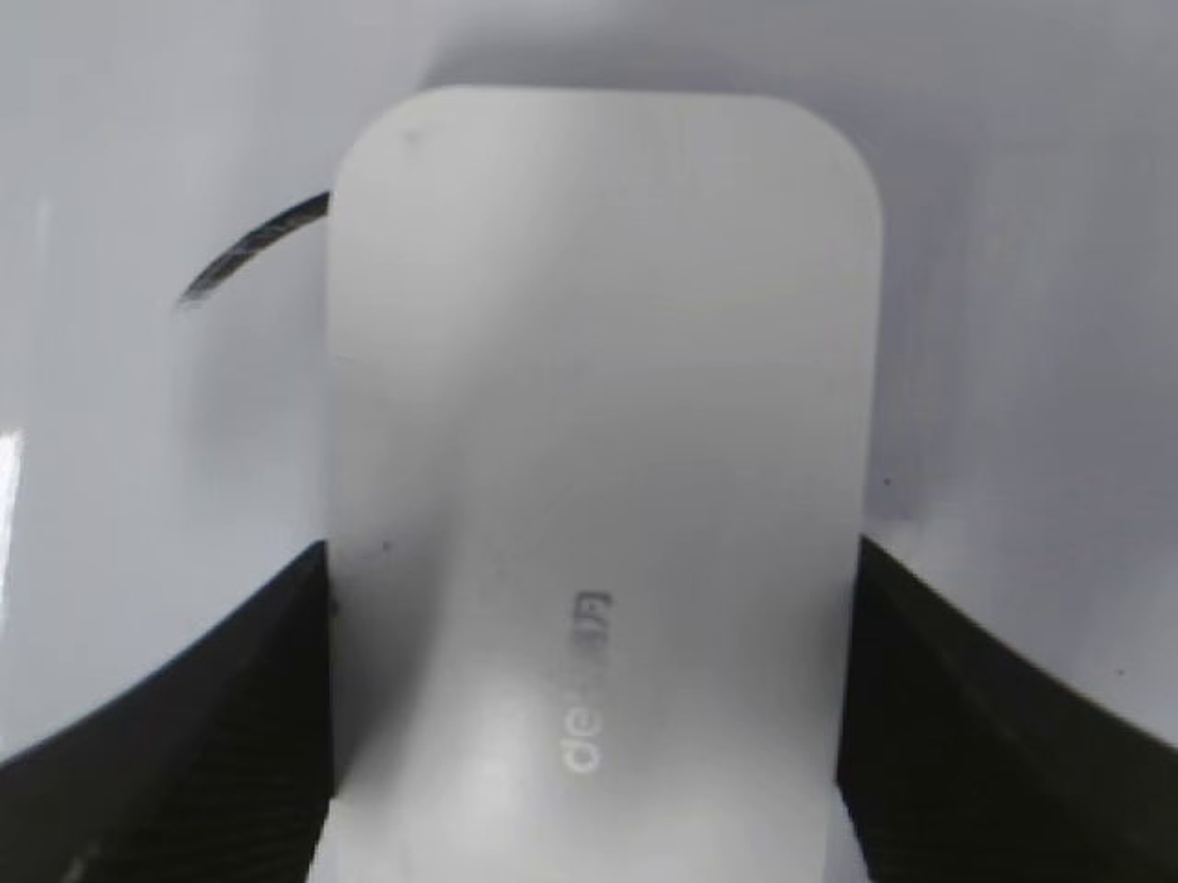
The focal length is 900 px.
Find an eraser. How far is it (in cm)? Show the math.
Location: (599, 407)
Edge pixels: (329, 484), (863, 486)
Apparent size = sqrt((863 - 329)**2 + (486 - 484)**2) = 534 px
Actual size ~ 6.1 cm
Distance from the camera = focal length * actual size / apparent size = 900 * 6.1 / 534 = 10.3 cm
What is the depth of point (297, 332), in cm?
14.2
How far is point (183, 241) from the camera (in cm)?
14.0
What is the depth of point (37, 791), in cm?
6.7
